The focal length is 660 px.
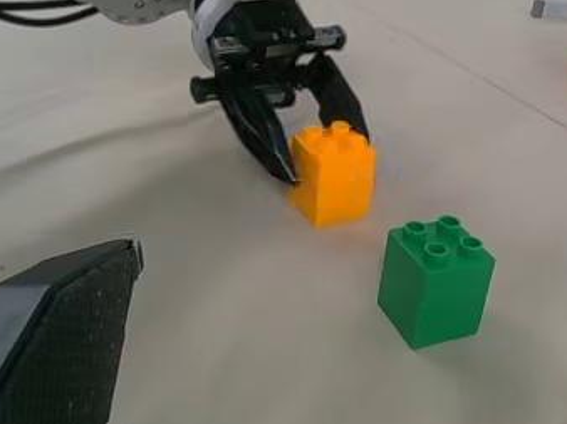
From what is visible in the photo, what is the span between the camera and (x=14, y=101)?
44.5 cm

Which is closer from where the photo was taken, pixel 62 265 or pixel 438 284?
pixel 62 265

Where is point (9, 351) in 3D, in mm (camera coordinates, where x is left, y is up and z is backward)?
(27, -14, -68)

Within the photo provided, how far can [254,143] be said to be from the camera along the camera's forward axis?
35.3 cm

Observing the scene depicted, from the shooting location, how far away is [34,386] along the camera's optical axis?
0.069 metres

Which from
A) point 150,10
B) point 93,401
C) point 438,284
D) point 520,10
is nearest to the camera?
point 93,401

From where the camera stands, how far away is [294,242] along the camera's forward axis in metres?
0.324

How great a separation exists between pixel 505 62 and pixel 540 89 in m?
0.065

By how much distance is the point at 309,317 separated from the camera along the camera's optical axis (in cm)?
27.6

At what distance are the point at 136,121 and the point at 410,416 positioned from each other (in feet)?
0.895

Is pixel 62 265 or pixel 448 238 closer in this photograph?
pixel 62 265

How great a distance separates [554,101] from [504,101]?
43mm

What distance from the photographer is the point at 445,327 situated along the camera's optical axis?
0.260m

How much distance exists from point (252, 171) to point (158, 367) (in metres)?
0.156

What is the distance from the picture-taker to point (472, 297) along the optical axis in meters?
0.256

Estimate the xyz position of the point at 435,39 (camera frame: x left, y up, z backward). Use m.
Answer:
(-0.146, 0.166, -0.626)

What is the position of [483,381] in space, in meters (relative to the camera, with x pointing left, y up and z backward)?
(-0.077, -0.065, -0.248)

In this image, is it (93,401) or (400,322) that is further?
(400,322)

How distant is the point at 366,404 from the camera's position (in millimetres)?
237

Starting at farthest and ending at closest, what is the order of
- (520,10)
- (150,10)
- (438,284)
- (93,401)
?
1. (520,10)
2. (150,10)
3. (438,284)
4. (93,401)

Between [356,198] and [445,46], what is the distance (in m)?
0.331

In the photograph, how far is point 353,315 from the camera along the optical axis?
27.8 cm

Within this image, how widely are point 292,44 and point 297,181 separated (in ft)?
0.251
